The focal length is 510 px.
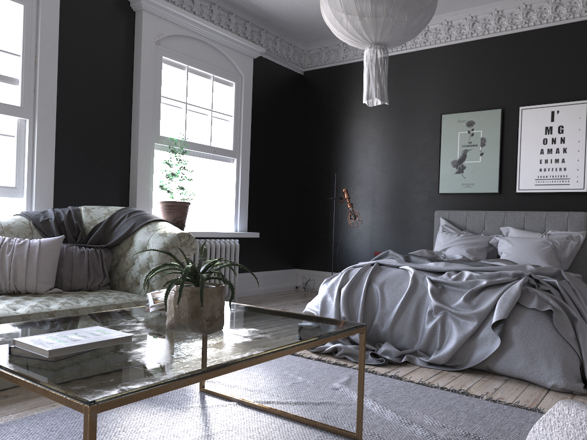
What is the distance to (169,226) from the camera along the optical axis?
425cm

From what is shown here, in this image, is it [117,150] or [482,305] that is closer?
[482,305]

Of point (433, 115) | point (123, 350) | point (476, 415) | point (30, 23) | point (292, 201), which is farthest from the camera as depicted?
point (292, 201)

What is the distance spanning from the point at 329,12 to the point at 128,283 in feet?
8.44

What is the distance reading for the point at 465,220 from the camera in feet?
21.3

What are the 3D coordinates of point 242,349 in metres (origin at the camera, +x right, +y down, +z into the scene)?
(-0.18, 0.43, 1.84)

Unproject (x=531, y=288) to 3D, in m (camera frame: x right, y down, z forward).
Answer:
(1.75, 0.43, 3.74)

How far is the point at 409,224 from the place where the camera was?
712cm

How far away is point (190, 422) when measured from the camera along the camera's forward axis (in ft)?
8.43

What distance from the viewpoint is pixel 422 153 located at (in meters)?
7.01

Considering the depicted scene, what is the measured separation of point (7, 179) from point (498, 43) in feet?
19.1

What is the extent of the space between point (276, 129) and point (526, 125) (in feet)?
11.3

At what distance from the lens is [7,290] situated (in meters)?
3.62

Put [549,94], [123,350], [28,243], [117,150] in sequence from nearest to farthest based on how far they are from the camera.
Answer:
[123,350] < [28,243] < [117,150] < [549,94]

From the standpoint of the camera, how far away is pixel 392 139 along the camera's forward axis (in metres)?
7.28

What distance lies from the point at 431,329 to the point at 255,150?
4234 mm

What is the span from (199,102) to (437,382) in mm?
4468

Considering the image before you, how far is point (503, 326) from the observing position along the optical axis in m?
3.60

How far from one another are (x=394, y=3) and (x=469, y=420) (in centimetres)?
244

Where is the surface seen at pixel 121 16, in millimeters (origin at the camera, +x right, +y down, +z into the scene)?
(-1849, -2304, 5473)

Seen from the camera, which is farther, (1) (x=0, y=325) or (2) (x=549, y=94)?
(2) (x=549, y=94)

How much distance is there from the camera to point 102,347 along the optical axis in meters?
1.79

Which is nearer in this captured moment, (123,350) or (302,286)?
(123,350)
